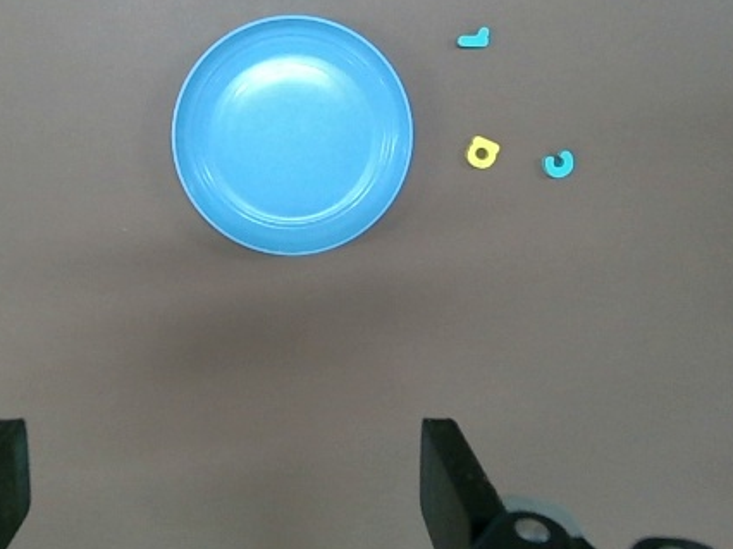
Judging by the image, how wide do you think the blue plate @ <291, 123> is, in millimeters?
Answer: Around 197 mm
